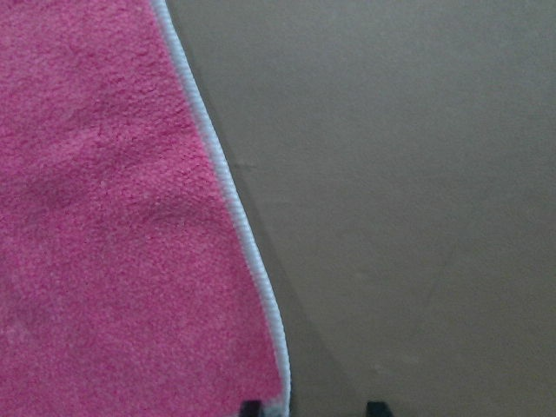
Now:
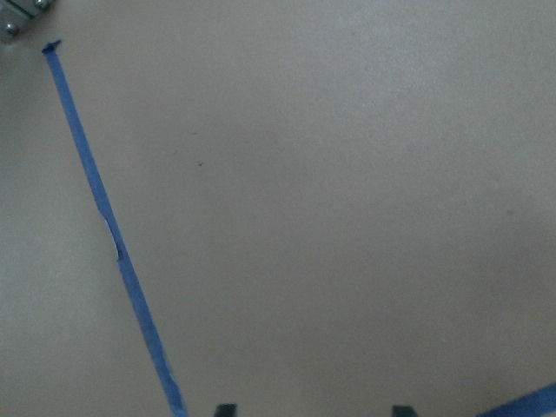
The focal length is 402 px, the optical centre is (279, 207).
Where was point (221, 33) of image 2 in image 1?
out of view
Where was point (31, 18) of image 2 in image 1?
out of view
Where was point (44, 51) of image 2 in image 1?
out of view
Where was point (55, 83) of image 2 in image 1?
out of view
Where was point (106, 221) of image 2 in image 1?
out of view
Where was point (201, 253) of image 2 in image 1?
out of view
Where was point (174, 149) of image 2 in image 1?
out of view
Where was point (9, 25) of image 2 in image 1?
out of view
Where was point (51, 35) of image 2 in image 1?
out of view
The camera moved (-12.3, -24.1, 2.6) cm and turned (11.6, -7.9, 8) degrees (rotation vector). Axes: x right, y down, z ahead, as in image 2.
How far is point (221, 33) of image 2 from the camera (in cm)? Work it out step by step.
Match in image 1: out of view, so can't triangulate
Depth ≈ 26.6 cm
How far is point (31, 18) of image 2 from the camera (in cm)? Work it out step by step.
Match in image 1: out of view, so can't triangulate
Depth ≈ 32.5 cm
